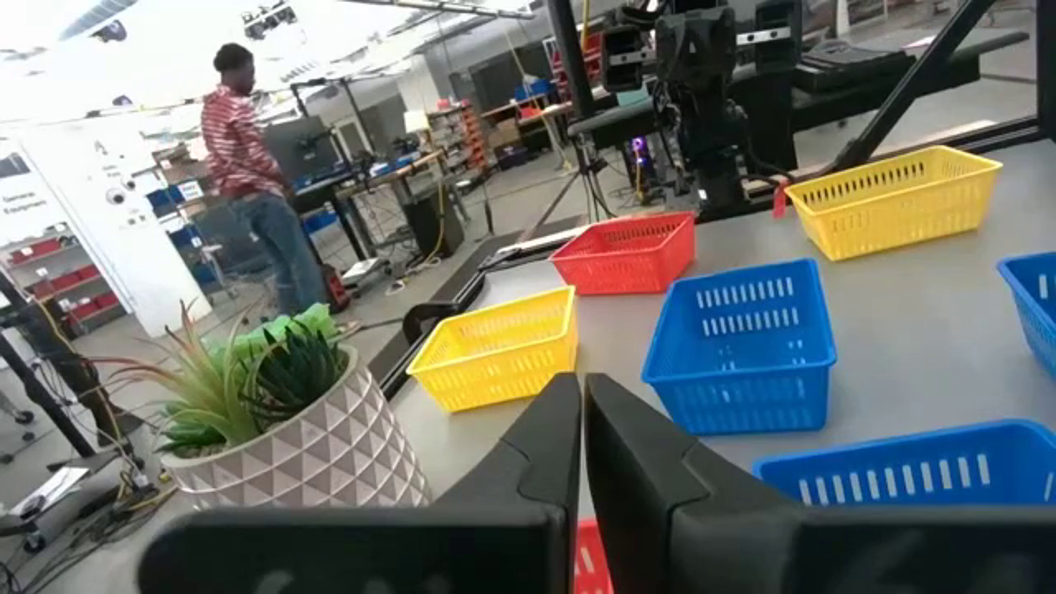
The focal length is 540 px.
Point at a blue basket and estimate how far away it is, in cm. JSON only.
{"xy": [974, 464], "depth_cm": 26.4}
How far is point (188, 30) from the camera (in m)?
4.017
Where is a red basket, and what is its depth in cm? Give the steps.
Position in the image: (639, 263)
Edge pixels: (555, 264), (693, 249)
Size in the image = √((693 − 555)² + (264 − 249)²) = 139 px
Real size ≈ 16.9 cm
Depth = focal length × real size ÷ size in the image = 540 × 16.9 ÷ 139 = 65.7 cm
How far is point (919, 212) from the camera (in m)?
0.513
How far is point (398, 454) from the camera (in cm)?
36.3
